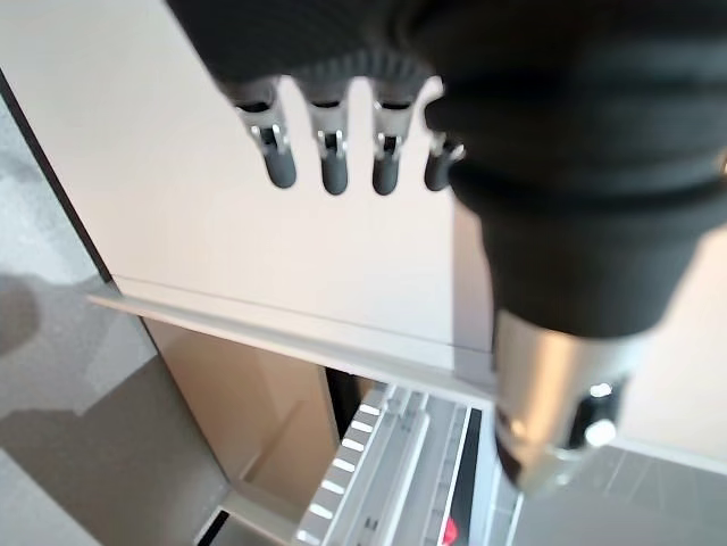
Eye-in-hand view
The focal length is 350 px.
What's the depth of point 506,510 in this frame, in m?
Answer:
Around 0.707 meters.
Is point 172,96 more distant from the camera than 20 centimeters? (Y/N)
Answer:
Y
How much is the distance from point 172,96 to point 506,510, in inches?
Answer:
It comes to 35.2 inches.
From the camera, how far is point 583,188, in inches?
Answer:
Maybe 2.1 inches.
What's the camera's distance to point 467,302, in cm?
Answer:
Point 467,302 sits about 42.8 centimeters away.
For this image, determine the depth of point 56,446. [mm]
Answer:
Around 732 millimeters.
